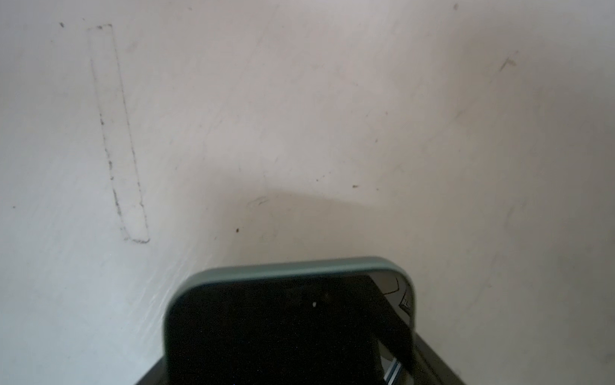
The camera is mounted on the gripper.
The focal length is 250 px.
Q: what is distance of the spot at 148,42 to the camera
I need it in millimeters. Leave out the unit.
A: 104
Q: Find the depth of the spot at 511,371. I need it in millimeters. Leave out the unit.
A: 98
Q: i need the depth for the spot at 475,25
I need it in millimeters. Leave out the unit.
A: 104
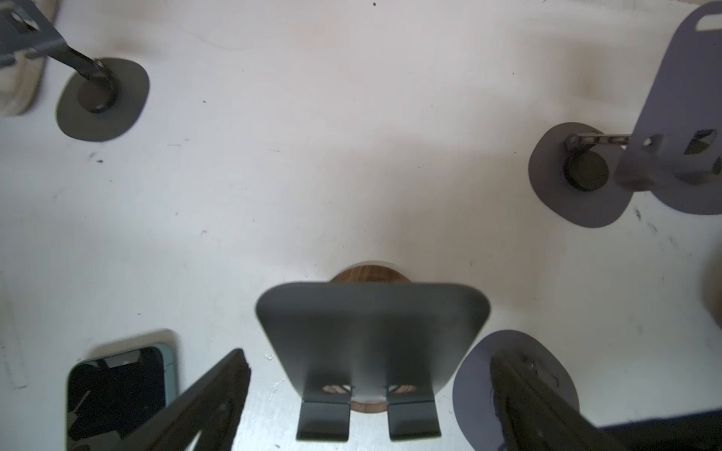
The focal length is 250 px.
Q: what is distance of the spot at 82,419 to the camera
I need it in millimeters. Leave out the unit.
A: 178
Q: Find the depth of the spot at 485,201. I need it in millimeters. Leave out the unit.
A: 213
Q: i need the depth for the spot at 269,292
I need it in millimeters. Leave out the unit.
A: 66
